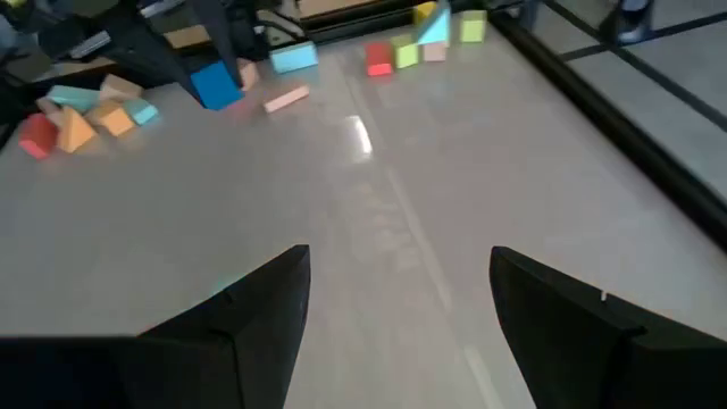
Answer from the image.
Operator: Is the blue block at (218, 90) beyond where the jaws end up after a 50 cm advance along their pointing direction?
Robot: Nope
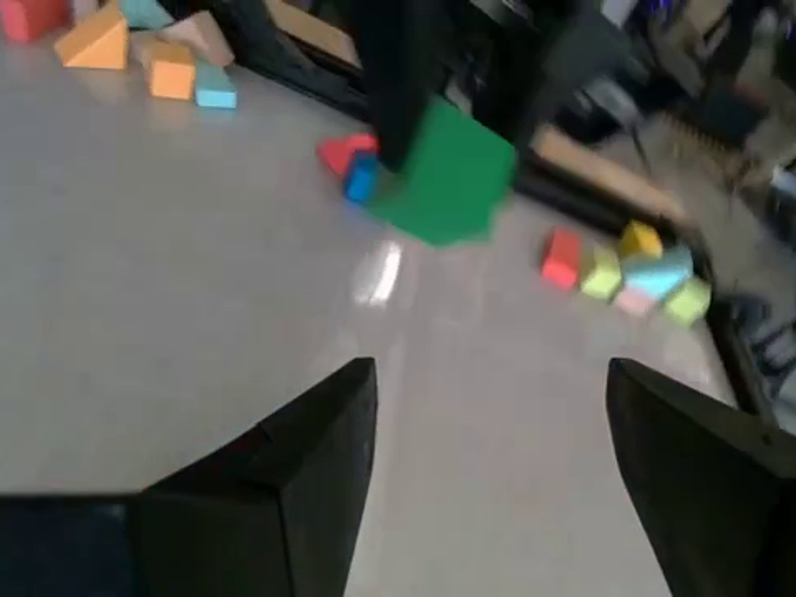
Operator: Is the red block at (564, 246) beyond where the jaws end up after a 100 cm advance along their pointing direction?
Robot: Nope
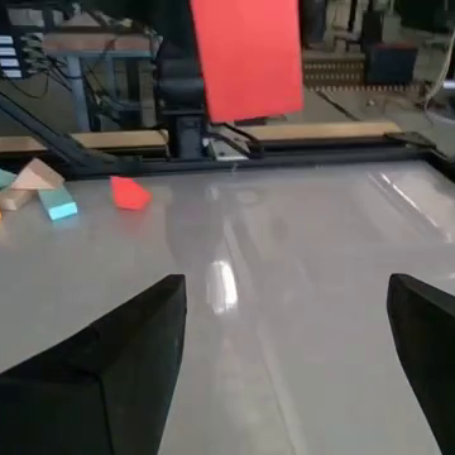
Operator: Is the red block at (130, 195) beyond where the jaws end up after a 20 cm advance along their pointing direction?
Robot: Yep
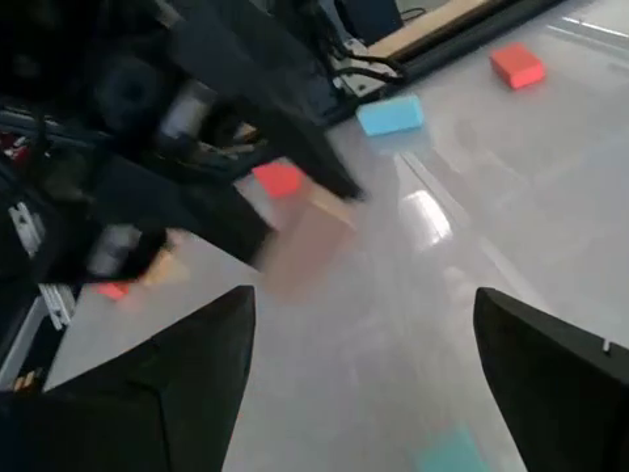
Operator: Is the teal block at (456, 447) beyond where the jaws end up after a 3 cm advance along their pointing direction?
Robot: Yep
